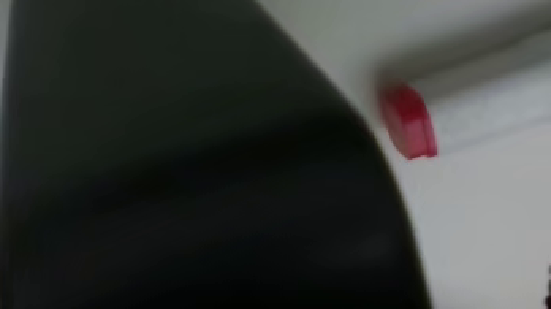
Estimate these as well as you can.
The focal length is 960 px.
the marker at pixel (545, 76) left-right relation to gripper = Right
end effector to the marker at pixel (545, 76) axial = 5.8 cm
